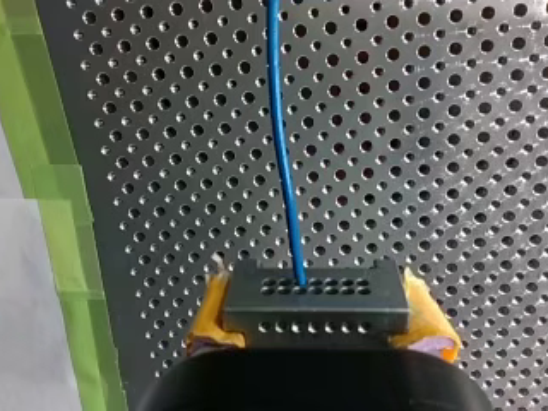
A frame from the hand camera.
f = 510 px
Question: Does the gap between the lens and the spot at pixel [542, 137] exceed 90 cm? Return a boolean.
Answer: false

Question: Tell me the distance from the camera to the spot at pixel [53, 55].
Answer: approximately 37 cm

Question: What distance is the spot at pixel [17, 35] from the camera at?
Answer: approximately 37 cm

